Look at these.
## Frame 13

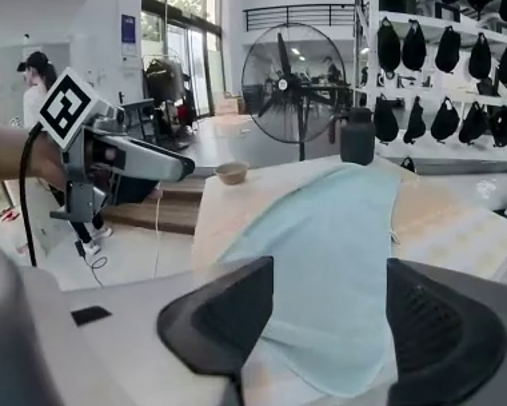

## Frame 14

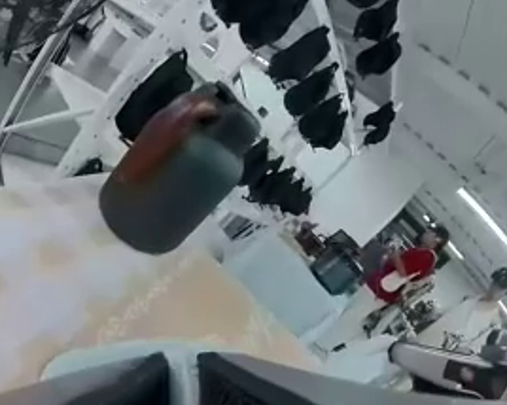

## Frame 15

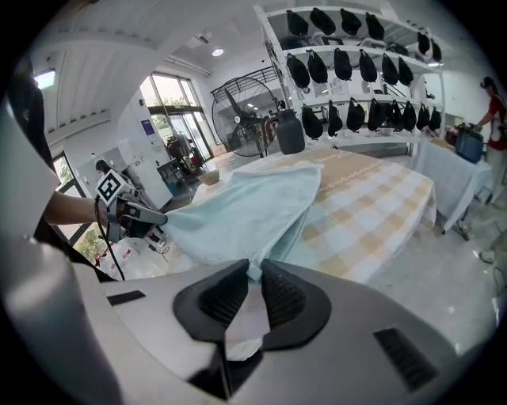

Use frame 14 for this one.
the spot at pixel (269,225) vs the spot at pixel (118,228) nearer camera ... The spot at pixel (118,228)
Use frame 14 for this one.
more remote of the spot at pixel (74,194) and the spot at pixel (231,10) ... The spot at pixel (231,10)
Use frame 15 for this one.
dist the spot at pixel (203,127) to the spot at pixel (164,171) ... 3465 millimetres
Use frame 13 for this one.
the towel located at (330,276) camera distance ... 320 millimetres
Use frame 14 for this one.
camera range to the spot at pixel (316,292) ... 1582 millimetres
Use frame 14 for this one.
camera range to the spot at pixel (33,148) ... 1136 millimetres
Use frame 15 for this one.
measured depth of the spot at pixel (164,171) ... 2686 millimetres
